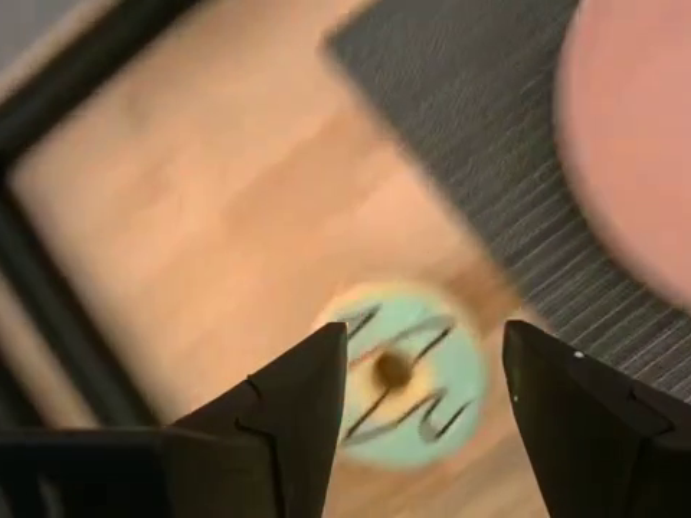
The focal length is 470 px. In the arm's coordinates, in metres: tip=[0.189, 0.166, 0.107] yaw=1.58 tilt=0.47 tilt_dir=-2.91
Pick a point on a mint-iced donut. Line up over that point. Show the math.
Mint-iced donut: at (398, 377)
Where the gripper would land: (435, 331)
Error right in the image ≈ -0.016 m
Error up in the image ≈ -0.021 m
Image right, in the arm's axes = (cos(yaw), sin(yaw)) = (cos(1.58), sin(1.58)) = (-0.009, 1.000)
Image up, in the arm's axes = (-sin(yaw), cos(yaw)) = (-1.000, -0.009)
Move = error right × image right + error up × image up = -0.016 × (-0.009, 1.000) + (-0.021) × (-1.000, -0.009) = (0.021, -0.016) m
Goal = tip + move = (0.189, 0.166) + (0.021, -0.016) = (0.210, 0.150) m
Length of the move = √(0.021² + (-0.016)²) = 0.026 m
Lined up to begin with (within 0.02 m)? 0.026 ≥ 0.02, so no
